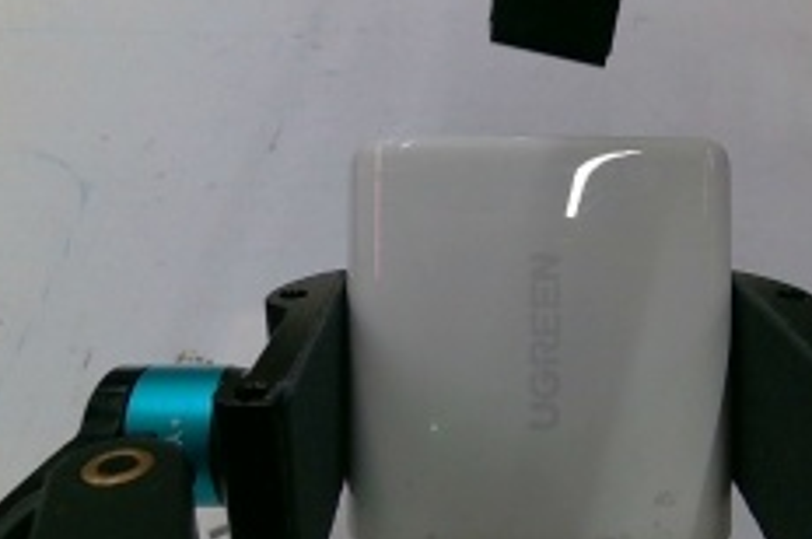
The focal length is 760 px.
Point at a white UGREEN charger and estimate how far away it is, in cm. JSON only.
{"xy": [540, 267], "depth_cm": 8.1}
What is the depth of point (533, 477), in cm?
8.1
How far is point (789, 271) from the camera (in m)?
0.25
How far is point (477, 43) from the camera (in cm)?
31.3
